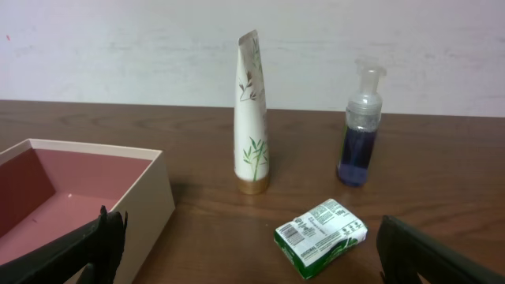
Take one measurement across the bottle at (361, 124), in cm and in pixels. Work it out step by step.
True size: about 4.0 cm
Edge pixels: (346, 121), (377, 128)
Size in the image = sqrt((377 - 346)^2 + (128 - 121)^2) = 32 px
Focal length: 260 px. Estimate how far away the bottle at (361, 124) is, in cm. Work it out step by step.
Distance = focal length * true size / size in the image = 260 * 4.0 / 32 = 32.5 cm
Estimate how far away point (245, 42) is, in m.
0.269
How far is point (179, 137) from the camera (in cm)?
51.1
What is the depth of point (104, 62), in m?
0.625
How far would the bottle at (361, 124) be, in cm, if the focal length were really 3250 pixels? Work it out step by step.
Distance = focal length * true size / size in the image = 3250 * 4.0 / 32 = 406.2 cm
